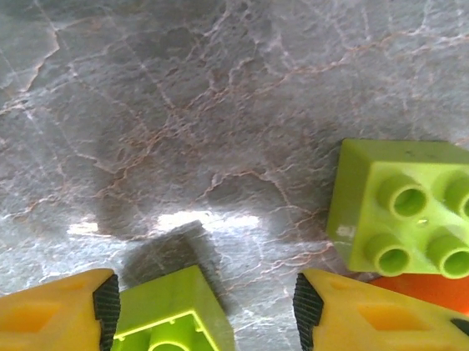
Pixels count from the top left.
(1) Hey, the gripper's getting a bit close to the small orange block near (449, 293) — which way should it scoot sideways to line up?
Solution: Right
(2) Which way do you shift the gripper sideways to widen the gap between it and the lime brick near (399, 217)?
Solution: Left
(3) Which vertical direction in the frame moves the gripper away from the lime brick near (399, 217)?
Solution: Down
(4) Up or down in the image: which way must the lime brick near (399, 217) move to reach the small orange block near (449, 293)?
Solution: Down
